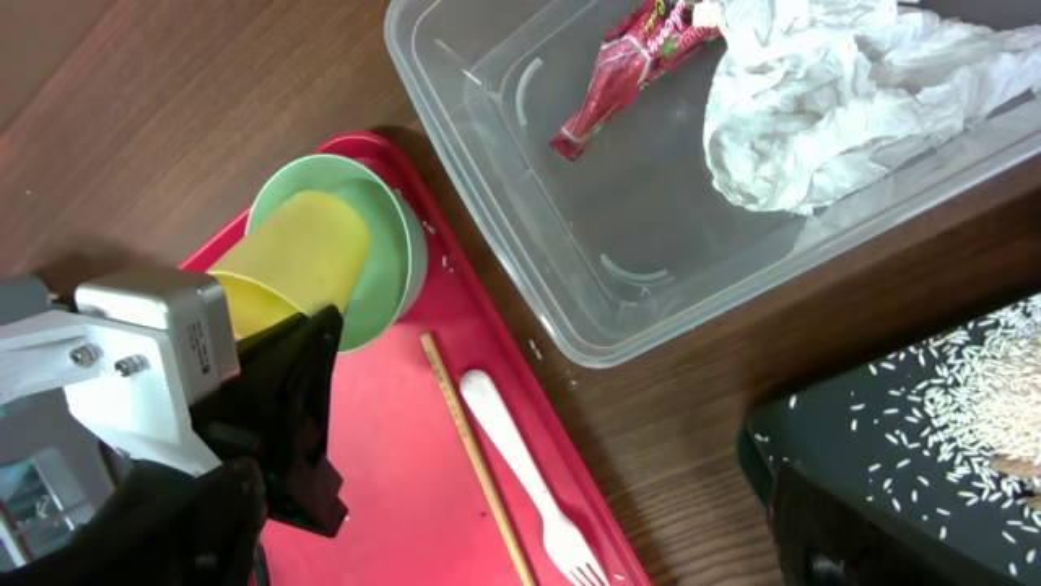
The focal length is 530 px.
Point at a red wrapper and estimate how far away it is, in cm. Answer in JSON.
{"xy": [627, 74], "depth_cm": 28.0}
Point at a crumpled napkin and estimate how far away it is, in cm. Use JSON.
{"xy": [830, 90], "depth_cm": 25.0}
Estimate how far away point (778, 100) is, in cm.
25.6
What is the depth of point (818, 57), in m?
0.248
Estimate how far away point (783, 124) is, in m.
0.256
